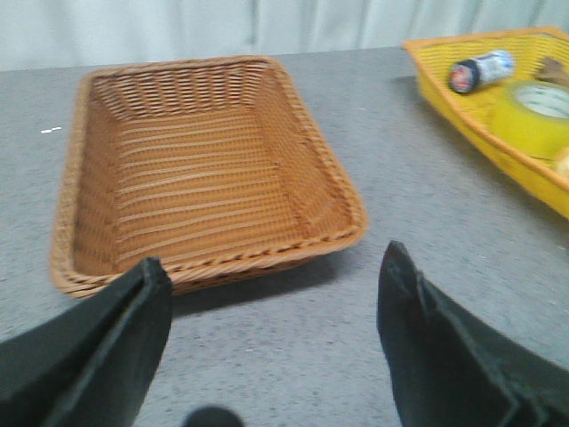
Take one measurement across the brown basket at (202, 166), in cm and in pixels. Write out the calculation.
True size ≈ 24.2 cm
Edge pixels: (61, 188), (337, 162)
Size in pixels = √((337 − 61)² + (188 − 162)²) = 277 px
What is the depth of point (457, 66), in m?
0.626
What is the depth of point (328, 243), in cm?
33.6
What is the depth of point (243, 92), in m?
0.575
